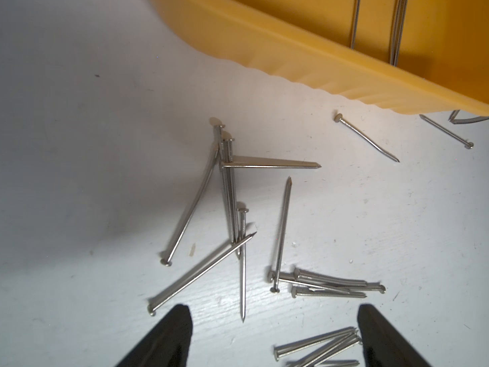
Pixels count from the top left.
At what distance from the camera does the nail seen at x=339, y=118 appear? 16.5 cm
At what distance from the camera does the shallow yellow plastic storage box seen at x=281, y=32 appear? 8.2 cm
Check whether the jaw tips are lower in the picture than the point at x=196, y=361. no
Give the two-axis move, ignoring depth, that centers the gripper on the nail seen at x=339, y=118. 4.6 cm right / 5.5 cm up
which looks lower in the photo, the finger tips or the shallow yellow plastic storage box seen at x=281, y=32 the finger tips
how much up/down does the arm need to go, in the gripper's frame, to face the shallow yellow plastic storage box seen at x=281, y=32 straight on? 9.8 cm up
